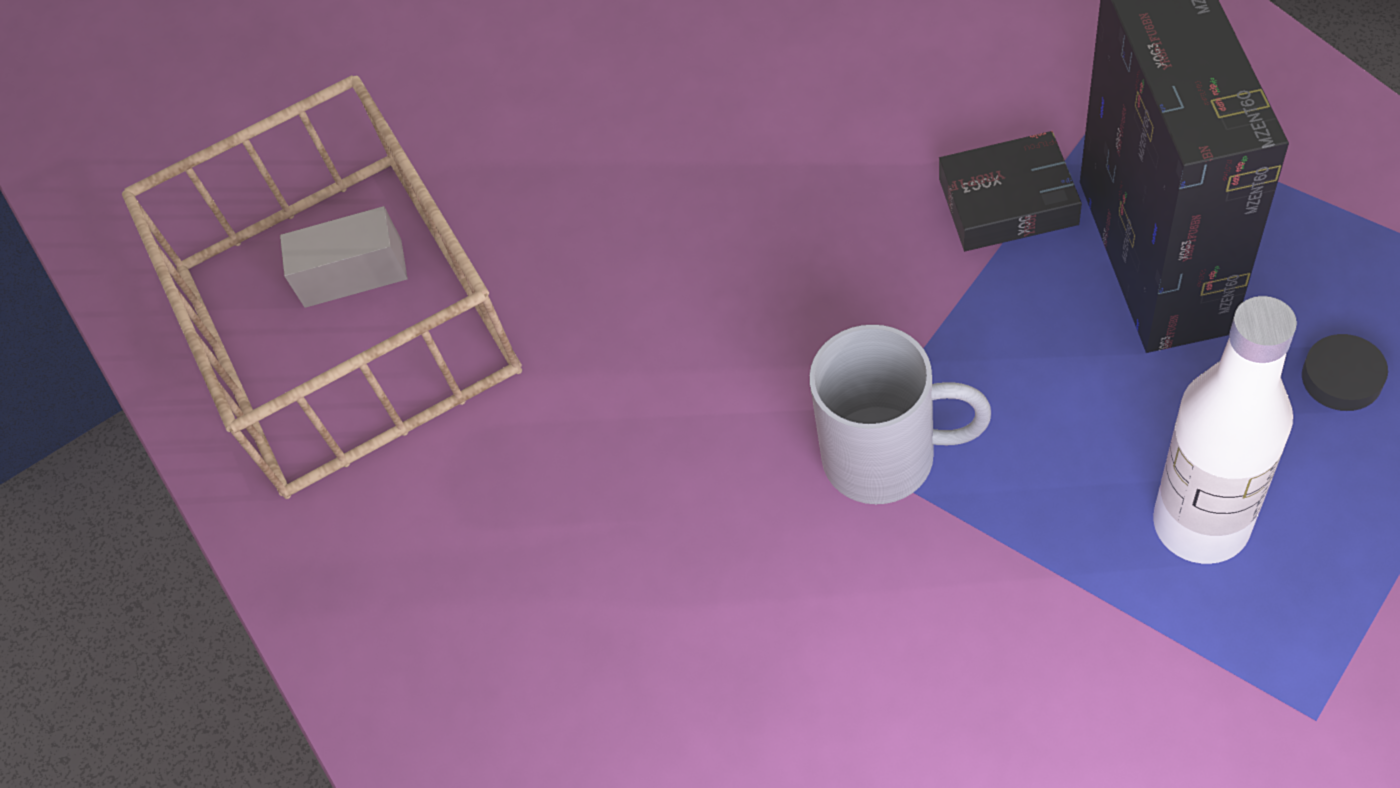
How far away from the viewer does the bottle at (1228, 439) sit? Reply in plain English.
Answer:
It's 83.6 cm away.
Could you tell me how far apart the bottle at (1228, 439) and the box at (1178, 164) really are? Reply in plain English.
Answer:
It comes to 16.4 cm.
Report the depth value at the mug at (877, 393). Reply in plain English.
Answer:
Somewhere near 102.9 cm.
Which is the closer of the two, the spot at (384, 214) or the box at (1178, 164)? Reply in plain English.
Answer:
The box at (1178, 164) is closer to the camera.
What distance is the spot at (1286, 452) from the camera at? Reply in plain English.
Answer:
The spot at (1286, 452) sits about 99.0 cm away.
